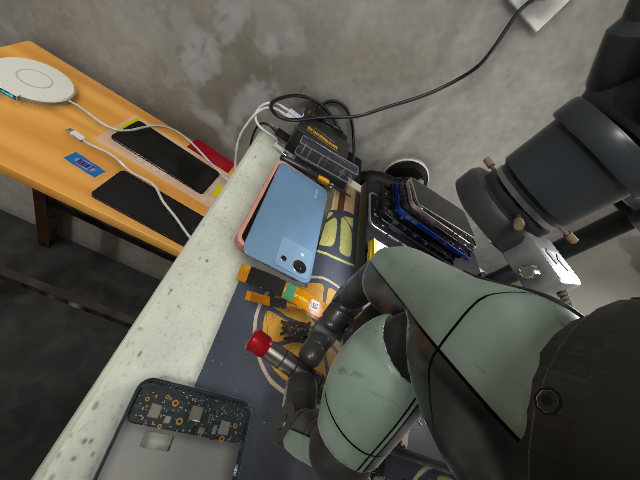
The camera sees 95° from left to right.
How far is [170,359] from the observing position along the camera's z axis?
20.0 centimetres

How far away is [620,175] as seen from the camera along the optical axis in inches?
6.82

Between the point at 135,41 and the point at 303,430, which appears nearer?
the point at 303,430

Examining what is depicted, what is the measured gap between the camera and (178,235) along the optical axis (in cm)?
42.9

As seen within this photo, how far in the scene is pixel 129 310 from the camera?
0.86 meters

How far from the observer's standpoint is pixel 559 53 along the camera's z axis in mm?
403

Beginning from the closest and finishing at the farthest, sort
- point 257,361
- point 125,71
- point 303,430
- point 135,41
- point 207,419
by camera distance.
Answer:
1. point 303,430
2. point 207,419
3. point 257,361
4. point 135,41
5. point 125,71

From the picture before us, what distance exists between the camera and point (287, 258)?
11.62 inches

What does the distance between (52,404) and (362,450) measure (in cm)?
91.2

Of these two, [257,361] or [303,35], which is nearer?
[257,361]

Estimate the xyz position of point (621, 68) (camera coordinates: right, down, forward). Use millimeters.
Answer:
(184, -105, 178)

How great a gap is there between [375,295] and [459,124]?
47.8cm

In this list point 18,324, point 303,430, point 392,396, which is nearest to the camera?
point 392,396

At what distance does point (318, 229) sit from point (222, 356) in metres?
0.18

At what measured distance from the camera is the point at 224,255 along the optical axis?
0.884 ft

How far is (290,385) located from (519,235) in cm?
18.8

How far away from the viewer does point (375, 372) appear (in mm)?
82

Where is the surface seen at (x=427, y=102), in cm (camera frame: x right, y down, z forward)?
(17.3, -22.2, 47.0)

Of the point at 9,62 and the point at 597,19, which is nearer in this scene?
the point at 597,19

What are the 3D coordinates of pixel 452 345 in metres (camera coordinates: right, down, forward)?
(0.029, 0.023, 0.064)

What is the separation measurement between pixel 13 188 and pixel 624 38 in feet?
3.69

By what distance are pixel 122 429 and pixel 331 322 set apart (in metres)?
0.13

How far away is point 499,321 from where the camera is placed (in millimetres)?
61
